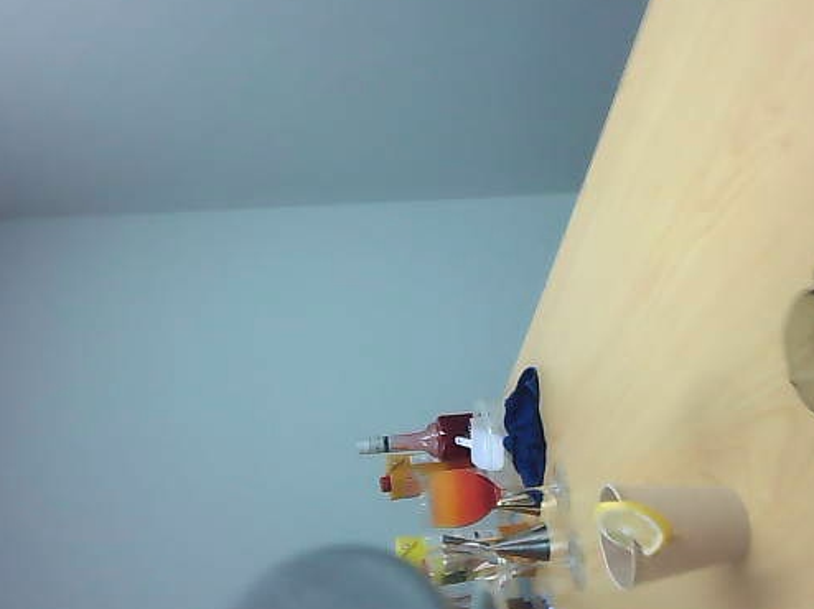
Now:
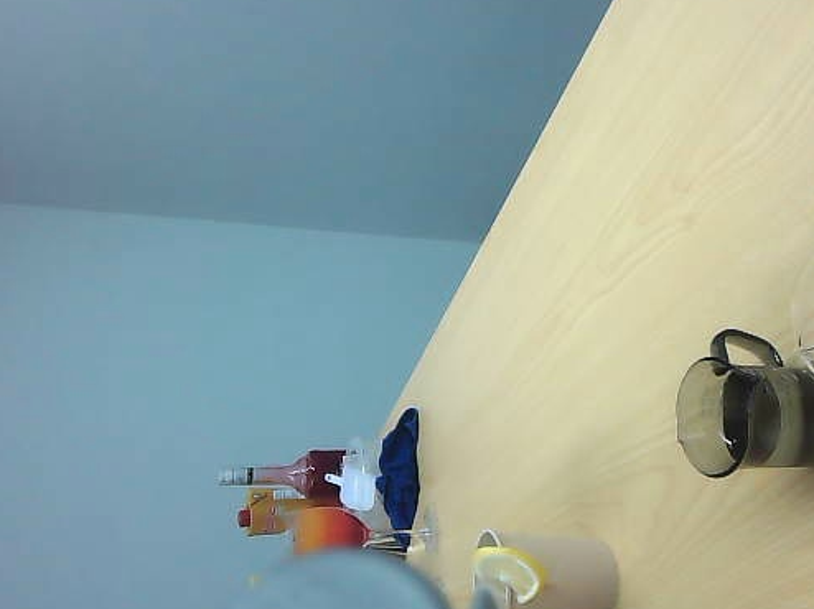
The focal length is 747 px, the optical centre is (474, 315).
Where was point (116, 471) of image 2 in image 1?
[270, 449]
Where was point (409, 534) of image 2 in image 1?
[540, 490]
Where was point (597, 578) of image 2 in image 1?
[725, 526]
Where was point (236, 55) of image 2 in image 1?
[326, 40]
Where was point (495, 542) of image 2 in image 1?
[615, 496]
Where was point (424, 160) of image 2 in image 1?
[521, 115]
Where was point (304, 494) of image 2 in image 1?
[437, 458]
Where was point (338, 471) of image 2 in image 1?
[467, 434]
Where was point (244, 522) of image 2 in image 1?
[386, 487]
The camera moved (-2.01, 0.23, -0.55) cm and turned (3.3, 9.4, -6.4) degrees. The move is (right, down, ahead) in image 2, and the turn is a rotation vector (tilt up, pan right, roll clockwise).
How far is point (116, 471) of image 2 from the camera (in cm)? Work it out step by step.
In image 1: (270, 449)
Lens distortion: small
Without the rotation = (270, 449) rotated by (-3.3, -9.4, 6.4) degrees = (110, 471)
Shift in x = 110 - 116 = -6 px, too small to triangulate
Depth by eye ≈ 224.6 cm
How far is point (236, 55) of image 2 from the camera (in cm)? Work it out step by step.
In image 1: (326, 40)
Lens distortion: small
Without the rotation = (326, 40) rotated by (-3.3, -9.4, 6.4) degrees = (229, 55)
Shift in x = 229 - 236 = -7 px, too small to triangulate
Depth by eye ≈ 204.2 cm
